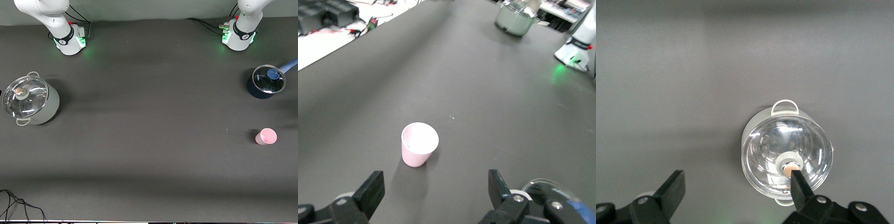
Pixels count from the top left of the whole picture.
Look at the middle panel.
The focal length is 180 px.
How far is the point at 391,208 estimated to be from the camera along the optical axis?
0.34 m

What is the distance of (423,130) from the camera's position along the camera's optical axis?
1.308 ft

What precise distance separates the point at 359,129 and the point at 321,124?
8.0 cm

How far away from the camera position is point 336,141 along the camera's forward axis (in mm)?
398

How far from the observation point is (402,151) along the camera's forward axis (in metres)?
0.39

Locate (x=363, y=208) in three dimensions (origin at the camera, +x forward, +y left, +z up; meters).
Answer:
(0.117, 0.055, -0.062)

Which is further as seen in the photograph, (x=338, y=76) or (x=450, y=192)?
(x=338, y=76)

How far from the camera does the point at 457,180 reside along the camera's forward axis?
42.3cm

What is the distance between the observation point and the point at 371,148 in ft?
1.35

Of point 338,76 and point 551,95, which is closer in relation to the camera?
point 338,76

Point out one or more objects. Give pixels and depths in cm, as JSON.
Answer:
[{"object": "cup", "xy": [419, 145], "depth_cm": 41.4}]

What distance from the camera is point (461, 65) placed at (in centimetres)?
76.5

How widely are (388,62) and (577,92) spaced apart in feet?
3.08

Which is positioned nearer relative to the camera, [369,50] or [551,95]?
[369,50]

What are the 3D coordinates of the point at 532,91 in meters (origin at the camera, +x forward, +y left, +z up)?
(0.801, -0.374, 0.099)

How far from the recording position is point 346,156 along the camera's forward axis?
383 mm

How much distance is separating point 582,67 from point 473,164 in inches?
43.55

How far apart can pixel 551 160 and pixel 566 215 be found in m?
0.54
